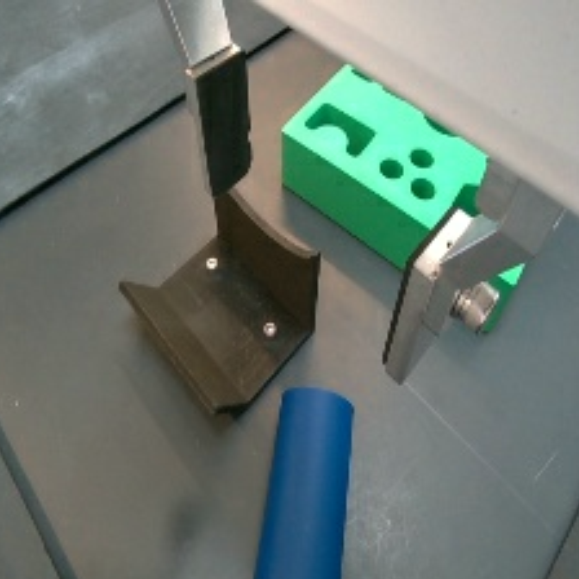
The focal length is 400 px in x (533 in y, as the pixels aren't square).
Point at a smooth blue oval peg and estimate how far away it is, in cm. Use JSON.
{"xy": [301, 551], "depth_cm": 23.5}
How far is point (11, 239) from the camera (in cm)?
38.9
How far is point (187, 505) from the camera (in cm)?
28.2
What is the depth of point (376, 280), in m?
0.37
